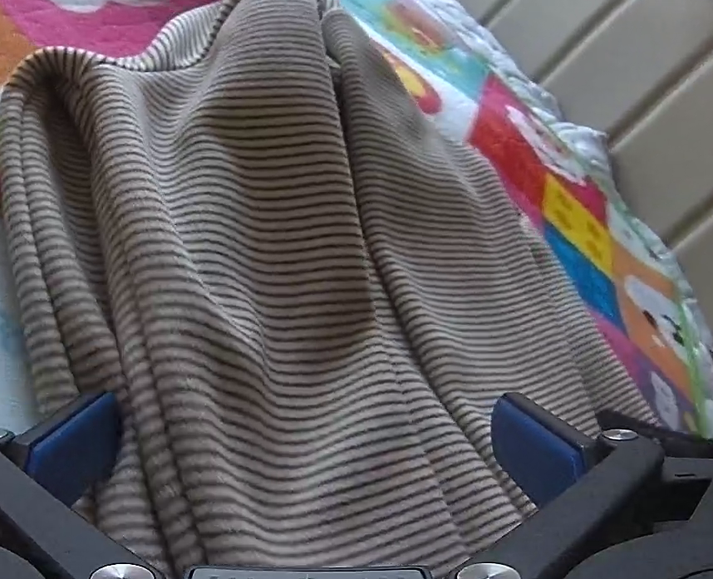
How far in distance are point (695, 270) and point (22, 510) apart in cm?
83.1

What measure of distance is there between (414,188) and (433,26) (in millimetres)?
546

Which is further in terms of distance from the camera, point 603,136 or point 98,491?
point 603,136

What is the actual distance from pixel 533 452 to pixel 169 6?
0.32 m

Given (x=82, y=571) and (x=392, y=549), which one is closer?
(x=82, y=571)

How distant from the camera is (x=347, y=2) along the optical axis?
1.989ft

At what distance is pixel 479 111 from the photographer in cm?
57.7

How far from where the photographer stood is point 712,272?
28.35 inches

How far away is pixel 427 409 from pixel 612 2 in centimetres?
94.8

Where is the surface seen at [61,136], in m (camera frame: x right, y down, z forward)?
(-0.093, -0.048, 0.177)

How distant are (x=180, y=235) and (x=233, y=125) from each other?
0.169 feet

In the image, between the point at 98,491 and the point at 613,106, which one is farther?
the point at 613,106

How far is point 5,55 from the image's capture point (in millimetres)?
213

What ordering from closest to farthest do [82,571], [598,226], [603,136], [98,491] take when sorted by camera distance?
[82,571], [98,491], [598,226], [603,136]

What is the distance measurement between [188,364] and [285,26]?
14.0cm

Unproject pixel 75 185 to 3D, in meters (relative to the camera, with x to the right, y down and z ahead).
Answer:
(-0.086, -0.031, 0.175)

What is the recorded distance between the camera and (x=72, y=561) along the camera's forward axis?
0.06 m

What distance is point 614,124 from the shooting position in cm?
85.7

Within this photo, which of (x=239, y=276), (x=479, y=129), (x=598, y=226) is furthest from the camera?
(x=598, y=226)

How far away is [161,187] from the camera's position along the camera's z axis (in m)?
0.18

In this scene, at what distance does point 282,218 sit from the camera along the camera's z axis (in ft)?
0.65

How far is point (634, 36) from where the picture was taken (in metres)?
0.85

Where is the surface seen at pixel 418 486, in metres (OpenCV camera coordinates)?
(0.017, 0.053, 0.163)
